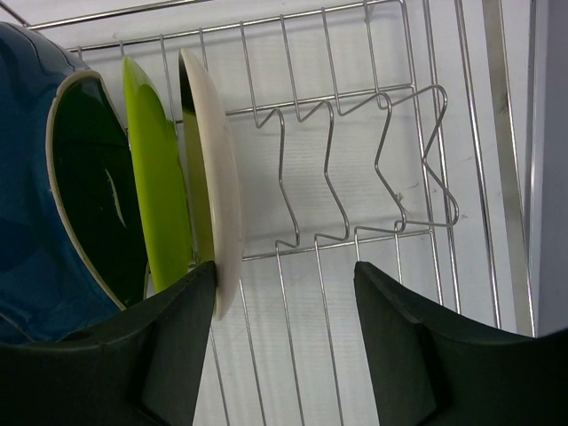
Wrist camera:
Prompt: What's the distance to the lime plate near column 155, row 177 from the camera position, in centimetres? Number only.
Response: 15.7

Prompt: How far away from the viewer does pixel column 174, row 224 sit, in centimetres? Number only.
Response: 17.0

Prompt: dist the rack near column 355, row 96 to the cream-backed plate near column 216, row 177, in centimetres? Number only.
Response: 17.5

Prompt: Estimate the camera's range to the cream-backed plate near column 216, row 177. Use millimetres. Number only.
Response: 142

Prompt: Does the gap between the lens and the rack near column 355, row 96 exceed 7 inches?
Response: Yes

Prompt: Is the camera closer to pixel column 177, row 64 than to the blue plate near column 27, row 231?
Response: No

